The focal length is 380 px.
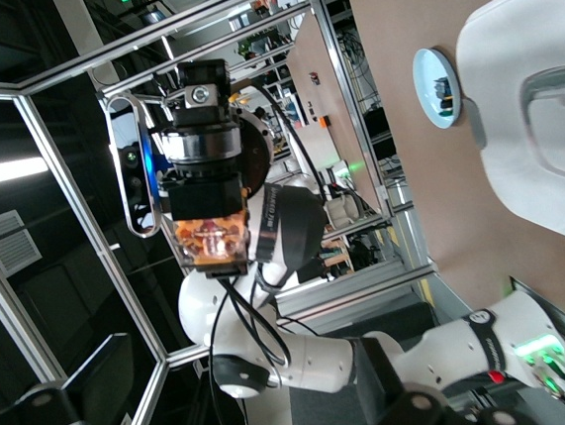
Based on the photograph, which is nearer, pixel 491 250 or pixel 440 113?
pixel 440 113

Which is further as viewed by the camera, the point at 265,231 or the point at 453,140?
the point at 453,140

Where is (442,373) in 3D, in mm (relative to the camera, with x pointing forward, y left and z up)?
(773, -320, -322)

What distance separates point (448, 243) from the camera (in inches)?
47.85

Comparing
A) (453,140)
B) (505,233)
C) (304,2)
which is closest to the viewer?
(505,233)

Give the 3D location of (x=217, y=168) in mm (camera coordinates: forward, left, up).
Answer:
(298, 51, 34)

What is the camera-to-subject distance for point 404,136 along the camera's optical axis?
4.081 feet

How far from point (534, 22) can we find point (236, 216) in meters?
0.284

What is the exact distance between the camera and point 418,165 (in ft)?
4.016

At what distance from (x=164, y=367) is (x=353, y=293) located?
0.832 m

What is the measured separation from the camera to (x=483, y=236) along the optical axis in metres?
0.942

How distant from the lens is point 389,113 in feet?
4.276

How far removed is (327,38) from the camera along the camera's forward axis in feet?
6.097

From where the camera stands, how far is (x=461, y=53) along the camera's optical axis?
42.6 centimetres

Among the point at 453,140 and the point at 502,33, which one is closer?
the point at 502,33

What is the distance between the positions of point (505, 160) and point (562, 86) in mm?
136

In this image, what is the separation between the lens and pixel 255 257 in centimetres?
44.4

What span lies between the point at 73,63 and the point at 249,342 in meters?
1.211

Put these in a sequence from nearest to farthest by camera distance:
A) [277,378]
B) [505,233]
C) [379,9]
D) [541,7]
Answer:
[541,7] < [277,378] < [505,233] < [379,9]

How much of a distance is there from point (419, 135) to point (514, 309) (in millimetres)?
532

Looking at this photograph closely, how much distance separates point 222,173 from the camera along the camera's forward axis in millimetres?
300

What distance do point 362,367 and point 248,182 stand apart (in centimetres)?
27.3

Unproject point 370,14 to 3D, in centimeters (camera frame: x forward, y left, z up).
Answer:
(111.1, -25.8, 58.0)
